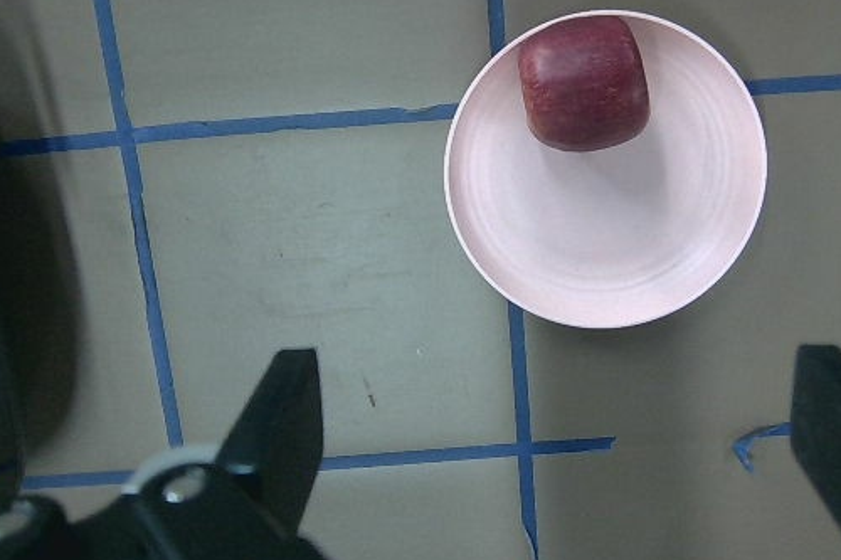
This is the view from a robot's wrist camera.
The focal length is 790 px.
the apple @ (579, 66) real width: 6.4 cm.
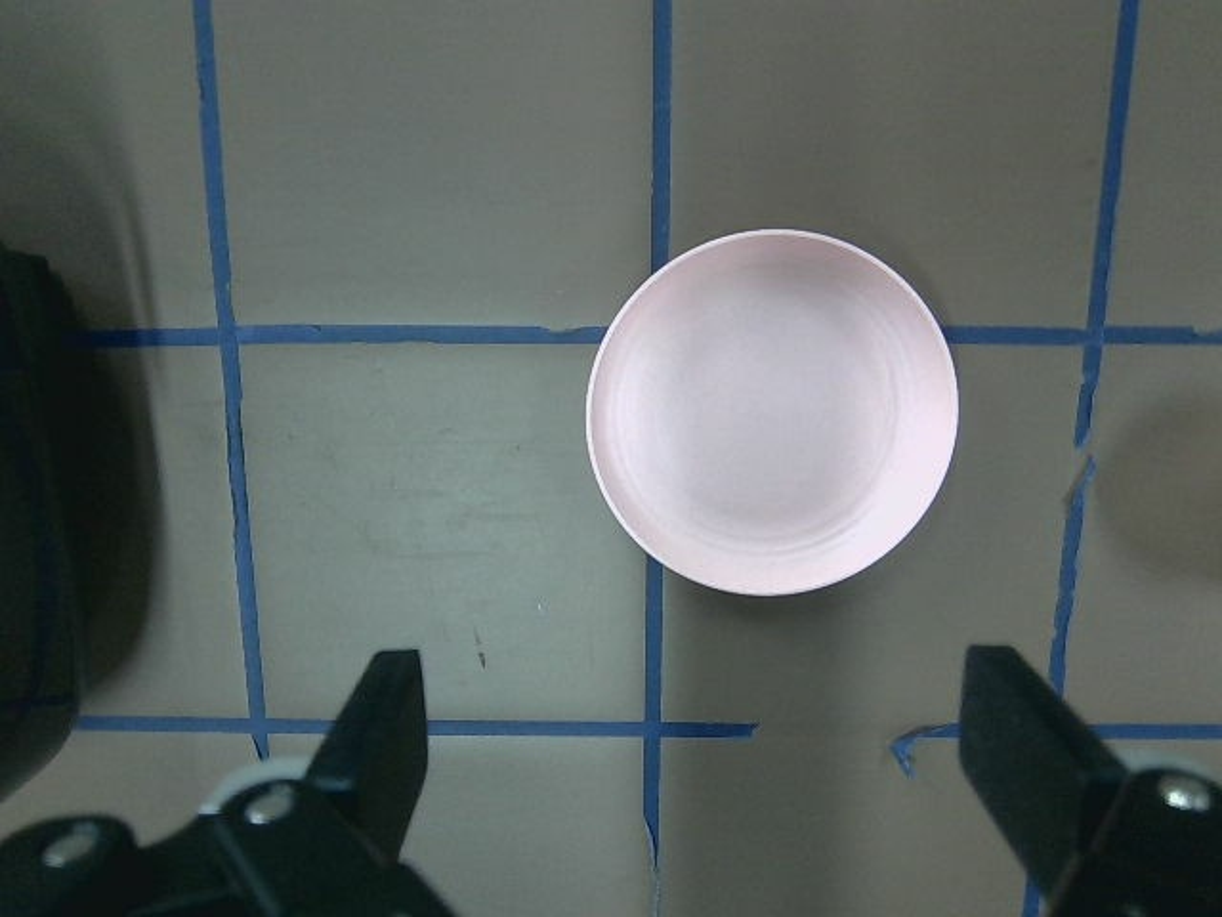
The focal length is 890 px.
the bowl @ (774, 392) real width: 19.5 cm.
